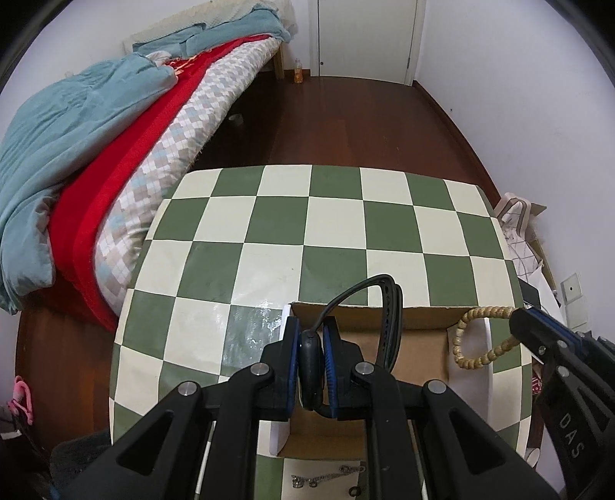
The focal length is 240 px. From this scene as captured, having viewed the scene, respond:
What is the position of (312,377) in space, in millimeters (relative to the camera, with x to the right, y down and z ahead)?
(1, 51, 94)

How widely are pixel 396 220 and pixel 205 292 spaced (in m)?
0.26

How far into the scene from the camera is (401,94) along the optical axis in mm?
1494

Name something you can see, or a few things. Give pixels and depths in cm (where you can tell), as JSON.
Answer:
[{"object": "open cardboard box", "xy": [418, 350], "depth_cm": 22.0}, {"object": "silver chain", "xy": [327, 475]}, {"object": "black watch band", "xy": [390, 319]}]

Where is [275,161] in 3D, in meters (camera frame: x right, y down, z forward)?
(-0.160, -0.469, 1.033)

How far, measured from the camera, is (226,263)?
27.6 cm

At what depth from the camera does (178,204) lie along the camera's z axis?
328 millimetres

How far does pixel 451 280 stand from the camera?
25.8 cm

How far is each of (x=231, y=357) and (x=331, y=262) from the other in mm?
155

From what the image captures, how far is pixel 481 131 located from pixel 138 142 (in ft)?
4.87

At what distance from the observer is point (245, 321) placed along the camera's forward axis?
0.796 ft

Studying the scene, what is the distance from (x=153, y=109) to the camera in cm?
45.0

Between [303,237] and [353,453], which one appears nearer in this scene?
[353,453]

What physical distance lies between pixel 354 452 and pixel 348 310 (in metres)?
0.12

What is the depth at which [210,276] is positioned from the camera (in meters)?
0.27

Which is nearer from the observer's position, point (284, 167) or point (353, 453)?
point (353, 453)

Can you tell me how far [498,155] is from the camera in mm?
789

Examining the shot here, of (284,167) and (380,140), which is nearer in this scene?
(284,167)
